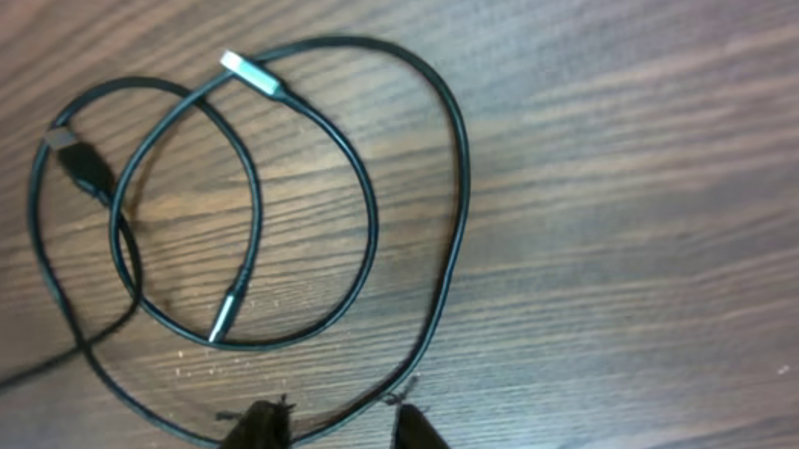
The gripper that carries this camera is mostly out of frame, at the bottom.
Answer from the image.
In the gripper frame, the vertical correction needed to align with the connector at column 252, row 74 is 49 millimeters up.
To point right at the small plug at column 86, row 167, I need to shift 136 millimeters left and 2 millimeters up.
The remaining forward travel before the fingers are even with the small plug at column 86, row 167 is 178 millimeters.
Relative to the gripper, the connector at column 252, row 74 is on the left.
